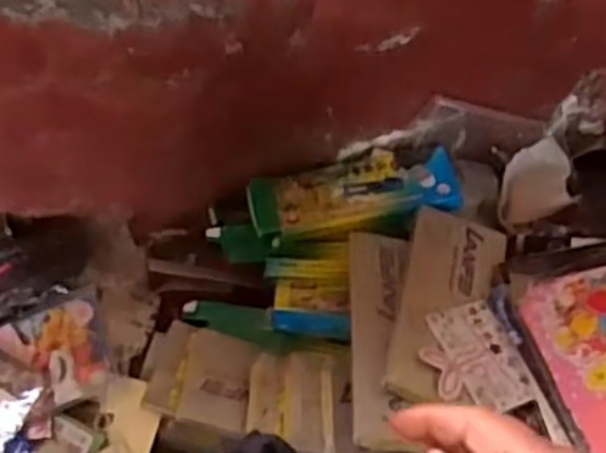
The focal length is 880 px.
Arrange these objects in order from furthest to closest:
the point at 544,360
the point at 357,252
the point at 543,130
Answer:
the point at 543,130, the point at 357,252, the point at 544,360

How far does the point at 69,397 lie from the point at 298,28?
1.258ft

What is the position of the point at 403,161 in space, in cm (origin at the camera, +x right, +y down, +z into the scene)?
(10.3, -6.6, 89.0)

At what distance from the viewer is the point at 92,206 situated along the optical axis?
893mm

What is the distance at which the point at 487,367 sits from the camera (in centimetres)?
71.5

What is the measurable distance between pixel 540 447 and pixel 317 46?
1.653 feet

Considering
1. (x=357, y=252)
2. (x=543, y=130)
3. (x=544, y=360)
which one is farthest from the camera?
(x=543, y=130)

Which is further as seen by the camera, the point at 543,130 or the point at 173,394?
the point at 543,130

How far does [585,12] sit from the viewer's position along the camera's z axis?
0.800 meters

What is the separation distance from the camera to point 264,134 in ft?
2.831

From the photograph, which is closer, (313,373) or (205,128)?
(313,373)

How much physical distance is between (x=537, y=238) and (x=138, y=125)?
0.397m

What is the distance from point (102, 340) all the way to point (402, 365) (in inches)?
11.32

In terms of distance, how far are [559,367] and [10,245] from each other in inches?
20.82

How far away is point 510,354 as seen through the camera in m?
0.728

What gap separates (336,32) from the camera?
765mm

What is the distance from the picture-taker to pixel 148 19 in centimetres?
72.3

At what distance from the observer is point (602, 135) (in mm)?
949

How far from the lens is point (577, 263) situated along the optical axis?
0.788 meters

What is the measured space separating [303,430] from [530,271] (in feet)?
0.832

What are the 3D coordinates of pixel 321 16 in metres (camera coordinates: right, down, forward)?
(0.016, -0.177, 0.750)

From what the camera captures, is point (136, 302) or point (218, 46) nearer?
point (218, 46)

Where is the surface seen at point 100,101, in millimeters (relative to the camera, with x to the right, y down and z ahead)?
(-178, -110, 790)
